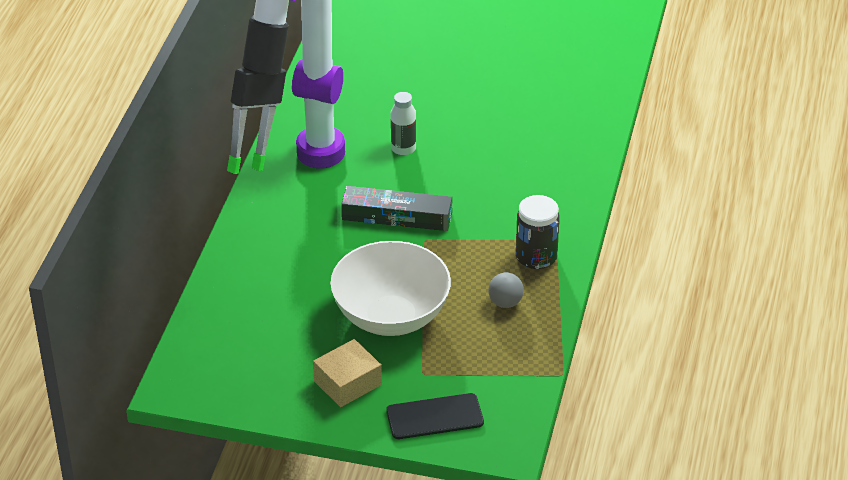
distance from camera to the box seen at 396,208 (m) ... 3.5
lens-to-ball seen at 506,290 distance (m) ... 3.3
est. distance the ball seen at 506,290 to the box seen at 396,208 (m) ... 0.3
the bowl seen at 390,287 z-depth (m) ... 3.4
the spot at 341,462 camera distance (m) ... 4.2
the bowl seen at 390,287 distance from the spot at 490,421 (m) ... 0.3
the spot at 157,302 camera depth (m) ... 3.6
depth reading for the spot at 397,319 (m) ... 3.4
